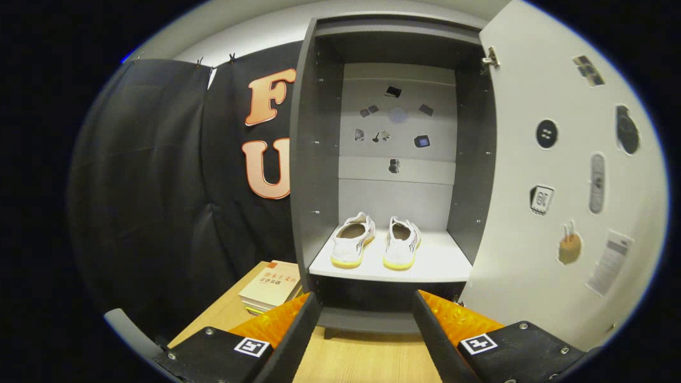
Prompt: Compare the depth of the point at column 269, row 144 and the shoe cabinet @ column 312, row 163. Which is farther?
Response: Of the point at column 269, row 144 and the shoe cabinet @ column 312, row 163, the more distant from the viewpoint is the point at column 269, row 144.

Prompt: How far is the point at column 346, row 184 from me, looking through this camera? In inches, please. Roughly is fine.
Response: From the viewpoint of this photo, the point at column 346, row 184 is 23 inches away.

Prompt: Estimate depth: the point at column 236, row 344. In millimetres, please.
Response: The point at column 236, row 344 is at a depth of 60 millimetres.

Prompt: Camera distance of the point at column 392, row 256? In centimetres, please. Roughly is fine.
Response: The z-distance from the camera to the point at column 392, row 256 is 36 centimetres.

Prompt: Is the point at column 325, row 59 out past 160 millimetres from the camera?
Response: Yes.

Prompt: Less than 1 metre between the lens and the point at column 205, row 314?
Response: Yes.

